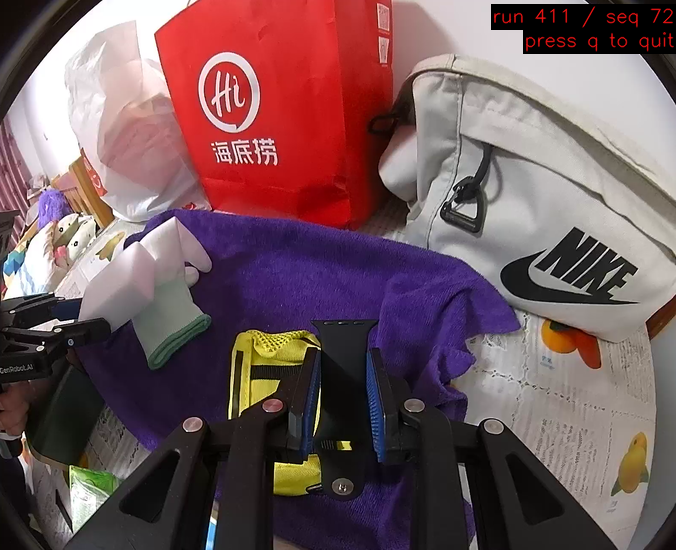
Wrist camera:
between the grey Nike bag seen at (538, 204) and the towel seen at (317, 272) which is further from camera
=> The towel is more distant.
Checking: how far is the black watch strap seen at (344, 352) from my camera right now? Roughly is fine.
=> It's roughly 12 cm from the lens.
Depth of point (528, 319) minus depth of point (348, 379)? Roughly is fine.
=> Looks like 7 cm.
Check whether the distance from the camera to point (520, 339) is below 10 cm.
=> nope
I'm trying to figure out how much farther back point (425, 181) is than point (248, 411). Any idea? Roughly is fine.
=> 12 cm, approximately.
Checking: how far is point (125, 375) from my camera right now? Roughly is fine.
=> About 17 cm from the camera.
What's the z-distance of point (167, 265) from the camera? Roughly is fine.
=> I'd say 20 cm.
